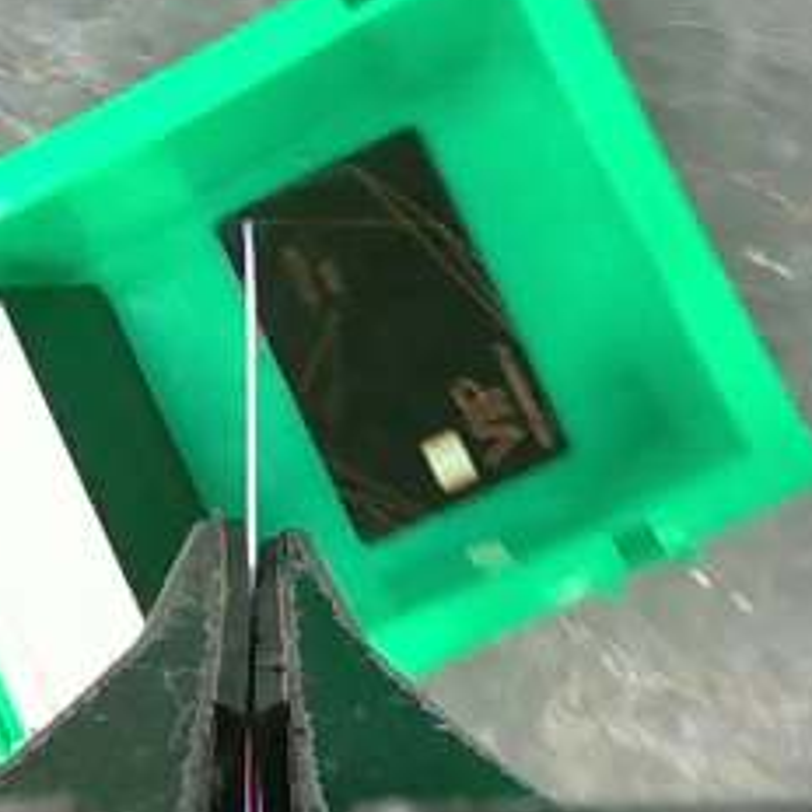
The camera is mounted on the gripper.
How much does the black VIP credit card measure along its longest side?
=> 83 millimeters
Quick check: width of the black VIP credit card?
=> 52 millimeters
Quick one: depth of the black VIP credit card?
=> 320 millimeters
